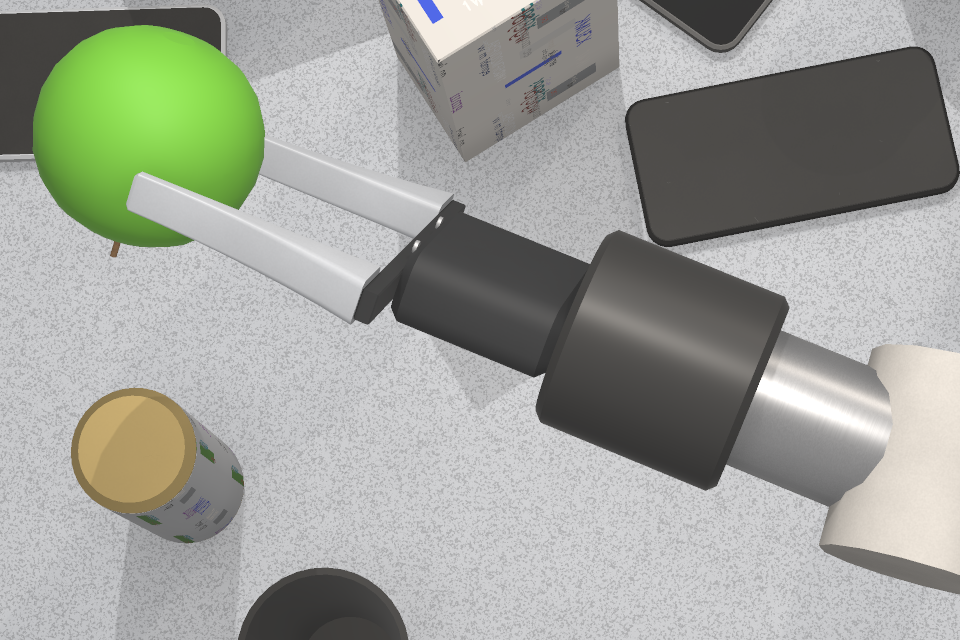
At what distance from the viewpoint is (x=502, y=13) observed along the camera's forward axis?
3.320 ft

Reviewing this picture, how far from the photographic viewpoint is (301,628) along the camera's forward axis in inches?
43.59

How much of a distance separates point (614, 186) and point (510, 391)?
110 mm

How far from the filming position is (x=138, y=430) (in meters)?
1.02

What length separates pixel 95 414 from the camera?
1022 millimetres

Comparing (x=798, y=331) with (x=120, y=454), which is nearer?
(x=120, y=454)

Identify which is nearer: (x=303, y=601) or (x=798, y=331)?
(x=303, y=601)

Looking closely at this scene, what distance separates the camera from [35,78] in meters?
1.18

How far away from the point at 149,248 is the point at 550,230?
192 mm

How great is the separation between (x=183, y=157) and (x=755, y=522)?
1.279 feet

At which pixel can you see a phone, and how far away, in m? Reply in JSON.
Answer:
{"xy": [791, 146], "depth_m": 1.154}

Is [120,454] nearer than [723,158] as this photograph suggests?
Yes

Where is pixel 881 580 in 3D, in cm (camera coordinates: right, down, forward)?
(18.4, 11.9, 112.1)

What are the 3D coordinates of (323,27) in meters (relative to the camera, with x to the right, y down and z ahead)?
(-0.076, -0.142, 1.188)

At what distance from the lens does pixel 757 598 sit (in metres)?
1.12

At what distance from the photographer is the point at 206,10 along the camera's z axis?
1185 millimetres

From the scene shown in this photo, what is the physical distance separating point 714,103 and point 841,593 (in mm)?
238

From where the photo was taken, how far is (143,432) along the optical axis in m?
1.02
